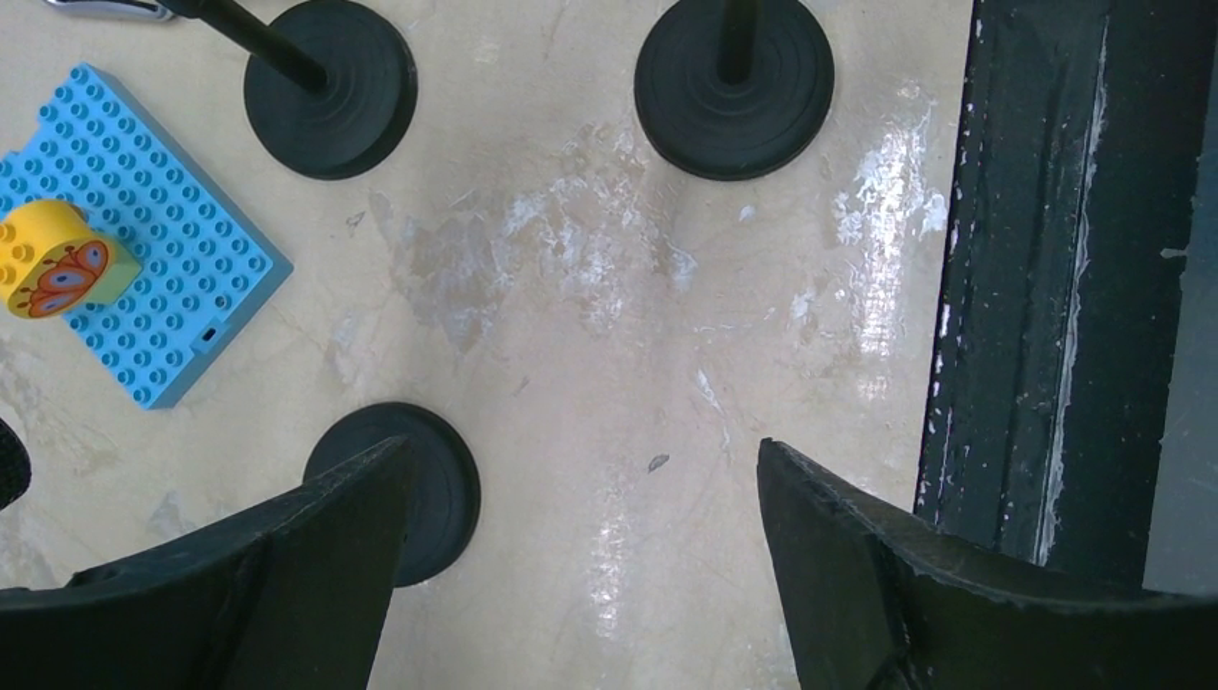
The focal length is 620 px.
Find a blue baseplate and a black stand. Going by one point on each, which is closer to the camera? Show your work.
Blue baseplate: pixel (104, 161), depth ≈ 38.7 cm
Black stand: pixel (733, 72), depth ≈ 32.9 cm
Comparison: 32.9 < 38.7
Closer: black stand
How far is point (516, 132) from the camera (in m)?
0.370
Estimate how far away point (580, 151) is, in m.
0.364
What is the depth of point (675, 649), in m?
0.351
